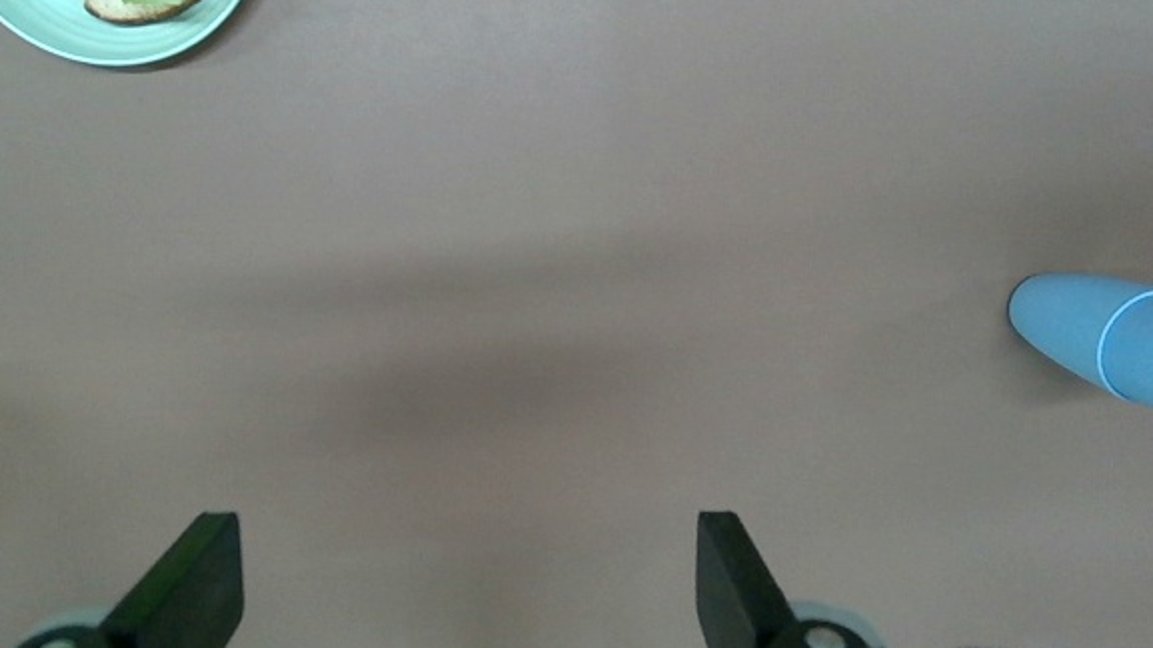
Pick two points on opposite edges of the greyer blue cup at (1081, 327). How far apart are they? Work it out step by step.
Actual span: about 7.7 cm
Edges: (1081, 275), (1081, 377)
Span in pixels = 377 - 275 = 102 px
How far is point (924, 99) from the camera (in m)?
0.573
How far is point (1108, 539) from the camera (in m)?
0.656
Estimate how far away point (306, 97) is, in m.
0.538
